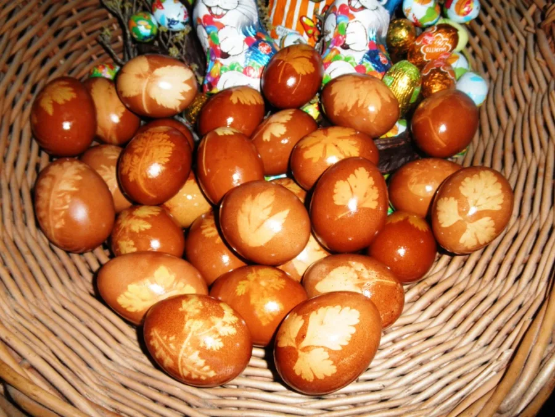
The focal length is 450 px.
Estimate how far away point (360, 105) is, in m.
0.31
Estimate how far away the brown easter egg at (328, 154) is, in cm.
28.7
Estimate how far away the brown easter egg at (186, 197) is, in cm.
32.0
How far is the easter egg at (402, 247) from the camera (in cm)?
30.7
